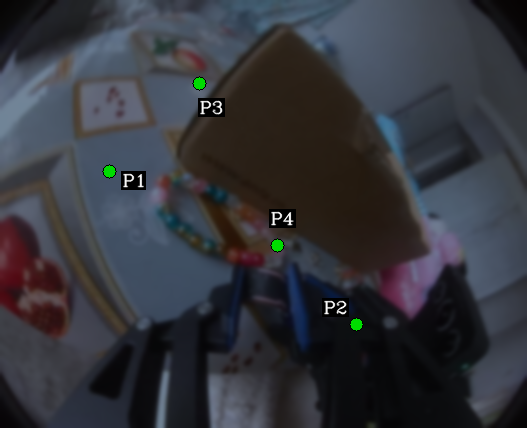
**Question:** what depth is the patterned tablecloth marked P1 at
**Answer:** 10.7 centimeters

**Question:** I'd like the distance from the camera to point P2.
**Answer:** 6.5 centimeters

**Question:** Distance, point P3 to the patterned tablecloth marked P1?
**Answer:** 16.4 centimeters

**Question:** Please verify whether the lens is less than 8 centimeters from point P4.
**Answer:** No

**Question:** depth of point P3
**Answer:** 19.7 centimeters

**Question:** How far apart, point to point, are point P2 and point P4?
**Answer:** 12.8 centimeters

